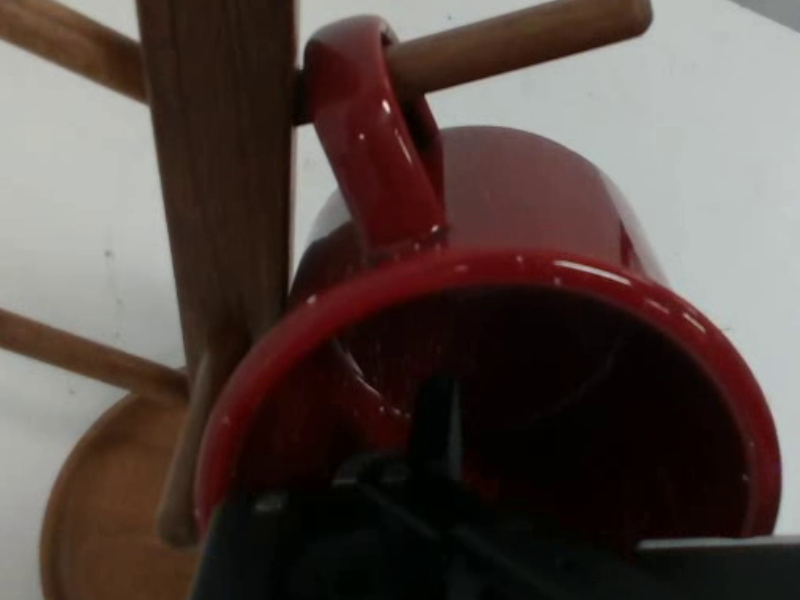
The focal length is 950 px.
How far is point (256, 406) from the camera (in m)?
0.150
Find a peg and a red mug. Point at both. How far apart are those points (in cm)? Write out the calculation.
Peg: at (523, 35), depth ≈ 15.1 cm
Red mug: at (523, 356), depth ≈ 24.9 cm
Difference across the image ≈ 5.9 cm
Depth difference = 24.9 - 15.1 = 9.8 cm
Total distance = √(difference across the image² + depth difference²) = √(5.9² + 9.8²) = 11.4 cm
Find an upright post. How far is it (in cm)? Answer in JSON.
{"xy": [213, 105], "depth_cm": 15.0}
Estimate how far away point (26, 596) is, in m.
0.362
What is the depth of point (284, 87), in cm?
15.0
